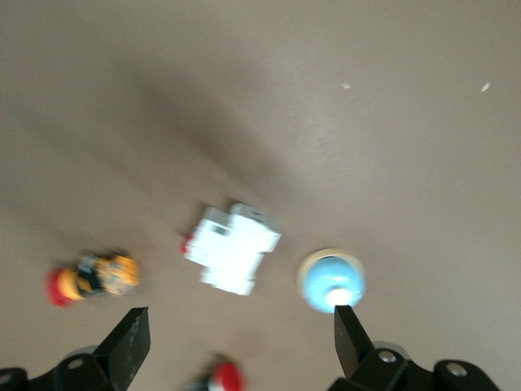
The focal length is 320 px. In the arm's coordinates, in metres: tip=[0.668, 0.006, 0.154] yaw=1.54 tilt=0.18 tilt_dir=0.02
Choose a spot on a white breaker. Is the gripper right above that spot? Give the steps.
White breaker: pixel (232, 248)
Where the gripper would land: (247, 223)
Error right in the image ≈ -0.014 m
Error up in the image ≈ -0.024 m
Image right, in the arm's axes = (cos(yaw), sin(yaw)) = (cos(1.54), sin(1.54)) = (0.031, 1.000)
Image up, in the arm's axes = (-sin(yaw), cos(yaw)) = (-1.000, 0.031)
Move = error right · image right + error up · image up = -0.014 · (0.031, 1.000) + (-0.024) · (-1.000, 0.031) = (0.024, -0.015) m
New position = tip + move = (0.668, 0.006) + (0.024, -0.015) = (0.692, -0.009) m
Length of the move = √(0.024² + (-0.015)²) = 0.028 m
Lined up (within 0.02 m)? 0.028 ≥ 0.02, so no
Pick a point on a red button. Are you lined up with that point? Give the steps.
Red button: pixel (224, 377)
Where the gripper would land: (247, 223)
Error right in the image ≈ -0.029 m
Error up in the image ≈ -0.185 m
Image right, in the arm's axes = (cos(yaw), sin(yaw)) = (cos(1.54), sin(1.54)) = (0.031, 1.000)
Image up, in the arm's axes = (-sin(yaw), cos(yaw)) = (-1.000, 0.031)
Move = error right · image right + error up · image up = -0.029 · (0.031, 1.000) + (-0.185) · (-1.000, 0.031) = (0.184, -0.035) m
New position = tip + move = (0.668, 0.006) + (0.184, -0.035) = (0.852, -0.029) m
Length of the move = √(0.184² + (-0.035)²) = 0.187 m
Lined up (within 0.02 m)? 0.187 ≥ 0.02, so no
